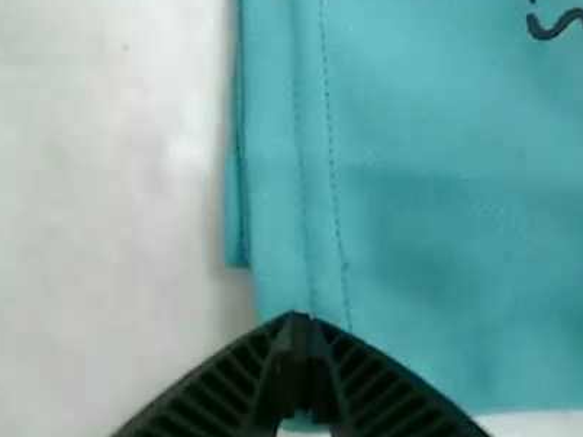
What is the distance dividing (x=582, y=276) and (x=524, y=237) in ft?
0.044

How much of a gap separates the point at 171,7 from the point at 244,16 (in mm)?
19

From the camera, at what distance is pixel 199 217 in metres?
0.144

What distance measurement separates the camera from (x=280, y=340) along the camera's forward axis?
0.116m

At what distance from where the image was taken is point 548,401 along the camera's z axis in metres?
0.127

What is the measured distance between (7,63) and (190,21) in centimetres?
4.3

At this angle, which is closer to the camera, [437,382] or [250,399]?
[250,399]

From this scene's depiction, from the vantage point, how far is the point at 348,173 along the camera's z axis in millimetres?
137

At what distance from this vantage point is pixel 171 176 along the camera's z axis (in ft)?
0.477

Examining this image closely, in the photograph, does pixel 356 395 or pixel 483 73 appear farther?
pixel 483 73

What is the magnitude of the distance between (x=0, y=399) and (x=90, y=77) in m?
0.074

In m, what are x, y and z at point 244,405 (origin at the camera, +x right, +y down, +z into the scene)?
(-0.007, 0.029, 0.101)

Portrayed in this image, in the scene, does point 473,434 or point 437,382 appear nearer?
point 473,434

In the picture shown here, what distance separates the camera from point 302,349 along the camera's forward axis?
0.386 ft

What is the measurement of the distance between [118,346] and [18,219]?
0.036 metres

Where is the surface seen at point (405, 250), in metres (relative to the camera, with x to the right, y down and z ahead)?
(0.024, 0.007, 0.135)

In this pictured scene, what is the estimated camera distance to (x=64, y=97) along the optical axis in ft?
0.497

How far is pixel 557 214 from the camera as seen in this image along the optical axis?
126mm

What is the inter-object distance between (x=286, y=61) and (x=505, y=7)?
0.152 feet

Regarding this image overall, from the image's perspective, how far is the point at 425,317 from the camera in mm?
134

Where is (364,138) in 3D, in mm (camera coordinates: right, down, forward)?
(15, -17, 137)
